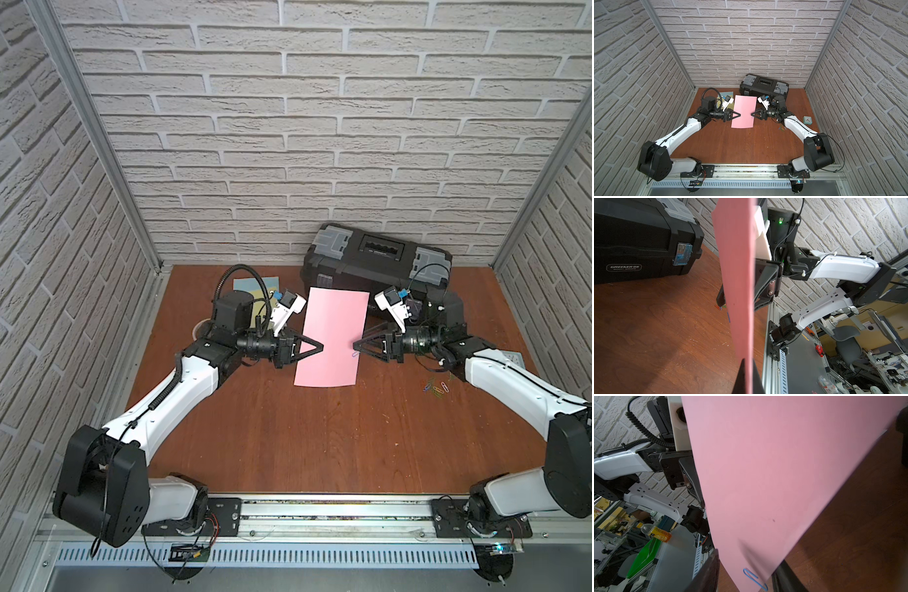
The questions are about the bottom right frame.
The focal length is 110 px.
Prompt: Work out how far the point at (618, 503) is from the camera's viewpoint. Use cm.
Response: 36.0

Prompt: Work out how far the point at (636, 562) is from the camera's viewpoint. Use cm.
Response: 98.8

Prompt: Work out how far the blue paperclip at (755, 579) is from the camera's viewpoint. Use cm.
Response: 10.7

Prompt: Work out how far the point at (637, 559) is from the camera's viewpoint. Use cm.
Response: 101.6

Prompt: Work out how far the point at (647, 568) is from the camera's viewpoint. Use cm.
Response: 67.6

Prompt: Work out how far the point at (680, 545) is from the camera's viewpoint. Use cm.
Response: 63.1

